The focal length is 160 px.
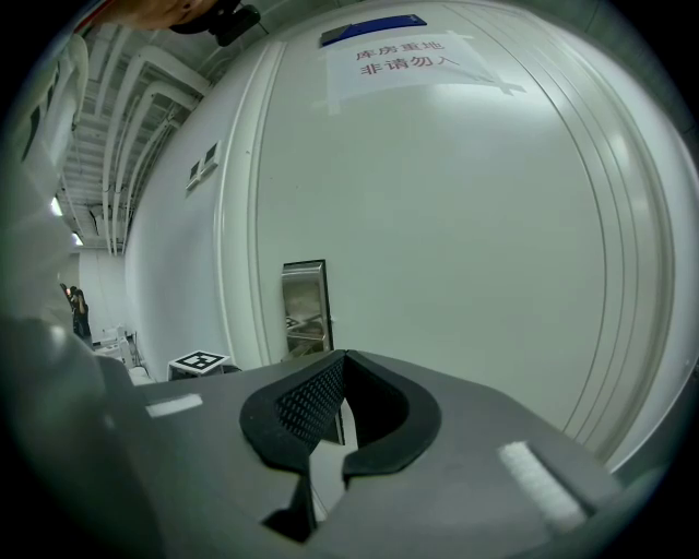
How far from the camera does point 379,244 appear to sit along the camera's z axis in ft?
0.627

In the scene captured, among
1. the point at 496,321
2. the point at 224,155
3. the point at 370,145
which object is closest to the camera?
the point at 496,321

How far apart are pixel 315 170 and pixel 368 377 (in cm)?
25.5

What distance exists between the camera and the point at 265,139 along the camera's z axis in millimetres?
247

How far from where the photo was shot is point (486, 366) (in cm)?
15.3

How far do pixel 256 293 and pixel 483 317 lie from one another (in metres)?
0.331

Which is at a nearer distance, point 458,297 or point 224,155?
point 458,297

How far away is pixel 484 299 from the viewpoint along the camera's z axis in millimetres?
155

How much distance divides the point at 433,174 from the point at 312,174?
0.535ft

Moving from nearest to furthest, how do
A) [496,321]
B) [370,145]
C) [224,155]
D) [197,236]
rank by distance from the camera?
[496,321] < [370,145] < [224,155] < [197,236]

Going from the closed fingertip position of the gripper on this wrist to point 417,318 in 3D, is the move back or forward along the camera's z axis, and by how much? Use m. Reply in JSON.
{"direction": "forward", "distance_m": 0.074}

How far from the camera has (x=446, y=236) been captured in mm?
167

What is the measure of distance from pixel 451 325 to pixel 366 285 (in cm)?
11.1

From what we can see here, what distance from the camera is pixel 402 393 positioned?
0.199 feet

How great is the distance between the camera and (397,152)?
17.8 cm

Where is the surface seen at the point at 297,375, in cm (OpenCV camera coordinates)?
(-2.7, 5.1, 7.5)

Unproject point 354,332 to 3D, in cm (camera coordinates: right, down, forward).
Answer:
(0.6, 7.3, 20.6)

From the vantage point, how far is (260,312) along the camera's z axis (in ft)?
0.853

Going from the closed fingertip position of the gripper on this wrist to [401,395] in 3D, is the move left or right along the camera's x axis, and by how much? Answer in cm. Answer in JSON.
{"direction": "right", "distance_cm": 2.9}

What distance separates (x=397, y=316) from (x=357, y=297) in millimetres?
52

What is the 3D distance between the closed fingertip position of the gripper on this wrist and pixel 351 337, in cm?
10.5

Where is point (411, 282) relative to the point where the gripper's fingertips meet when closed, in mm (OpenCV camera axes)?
(77, -45, 75)

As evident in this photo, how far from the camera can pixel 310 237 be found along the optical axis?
0.220m

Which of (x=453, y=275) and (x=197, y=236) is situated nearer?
(x=453, y=275)

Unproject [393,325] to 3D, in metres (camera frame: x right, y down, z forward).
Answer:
(0.053, 0.061, 0.189)

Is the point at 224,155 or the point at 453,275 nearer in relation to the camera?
the point at 453,275

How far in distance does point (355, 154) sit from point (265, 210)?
16.5 centimetres
